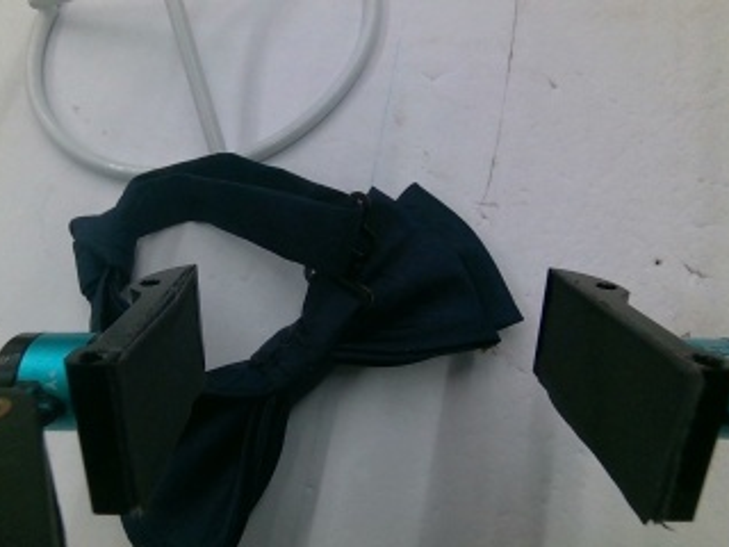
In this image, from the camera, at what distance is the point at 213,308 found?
0.147 m

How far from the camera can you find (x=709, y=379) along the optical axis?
67 mm

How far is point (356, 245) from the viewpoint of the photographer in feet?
0.417

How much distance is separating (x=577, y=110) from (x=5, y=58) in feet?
0.704

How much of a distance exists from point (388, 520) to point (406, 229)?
0.076 meters

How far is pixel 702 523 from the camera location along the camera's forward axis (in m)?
0.118

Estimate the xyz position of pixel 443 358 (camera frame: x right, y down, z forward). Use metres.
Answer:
(0.021, 0.023, 0.137)

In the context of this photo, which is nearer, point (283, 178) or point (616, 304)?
point (616, 304)

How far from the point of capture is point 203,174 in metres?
0.141

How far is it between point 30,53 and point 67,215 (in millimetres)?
74

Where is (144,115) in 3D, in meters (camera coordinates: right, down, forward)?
(-0.079, -0.057, 0.171)

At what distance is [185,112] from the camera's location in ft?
0.558

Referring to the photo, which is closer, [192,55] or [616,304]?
[616,304]

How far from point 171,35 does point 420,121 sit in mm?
103

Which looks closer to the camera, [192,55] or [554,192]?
[554,192]

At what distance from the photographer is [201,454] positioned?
0.385 feet

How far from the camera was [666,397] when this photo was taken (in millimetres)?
71
